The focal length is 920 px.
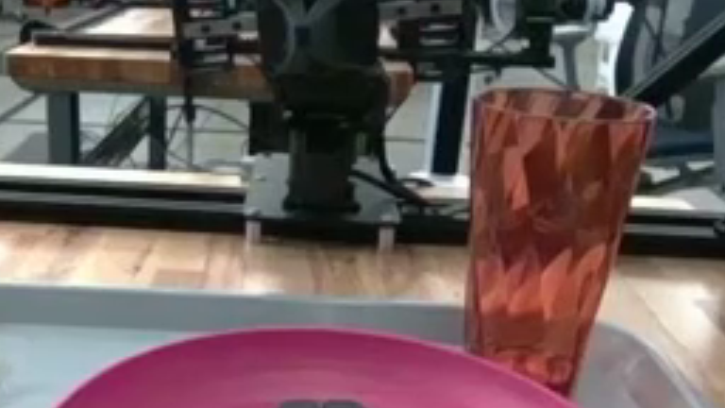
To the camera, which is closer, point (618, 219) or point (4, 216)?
point (618, 219)

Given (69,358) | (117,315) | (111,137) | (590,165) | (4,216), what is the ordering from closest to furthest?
(590,165) < (69,358) < (117,315) < (4,216) < (111,137)

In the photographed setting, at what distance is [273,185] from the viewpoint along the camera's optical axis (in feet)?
2.603

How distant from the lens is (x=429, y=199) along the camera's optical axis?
79.6 centimetres

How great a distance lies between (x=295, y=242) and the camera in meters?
0.737

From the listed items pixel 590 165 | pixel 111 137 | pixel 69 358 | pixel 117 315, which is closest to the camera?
pixel 590 165

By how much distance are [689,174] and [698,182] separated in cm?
3.4

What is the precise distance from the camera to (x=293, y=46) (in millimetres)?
552

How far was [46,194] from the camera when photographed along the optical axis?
2.501ft

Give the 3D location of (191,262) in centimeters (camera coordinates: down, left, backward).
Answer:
(4.4, 12.9, -67.7)

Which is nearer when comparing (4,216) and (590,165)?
(590,165)

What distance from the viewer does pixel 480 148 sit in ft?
1.624

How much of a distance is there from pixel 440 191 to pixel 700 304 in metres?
0.241

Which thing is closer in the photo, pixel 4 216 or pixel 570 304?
pixel 570 304

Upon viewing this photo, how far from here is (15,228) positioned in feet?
2.380

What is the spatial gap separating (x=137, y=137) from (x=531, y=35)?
1263 millimetres

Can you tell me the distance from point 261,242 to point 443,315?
209 mm

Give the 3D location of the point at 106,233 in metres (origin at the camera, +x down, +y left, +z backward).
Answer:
(0.024, 0.208, -0.726)

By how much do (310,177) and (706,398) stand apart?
13.54 inches

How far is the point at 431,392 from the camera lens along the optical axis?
18.63 inches

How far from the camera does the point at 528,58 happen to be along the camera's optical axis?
1755 millimetres

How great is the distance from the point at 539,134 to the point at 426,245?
30.1 centimetres

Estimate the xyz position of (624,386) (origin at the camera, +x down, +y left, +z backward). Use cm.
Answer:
(10.4, -14.6, -53.4)
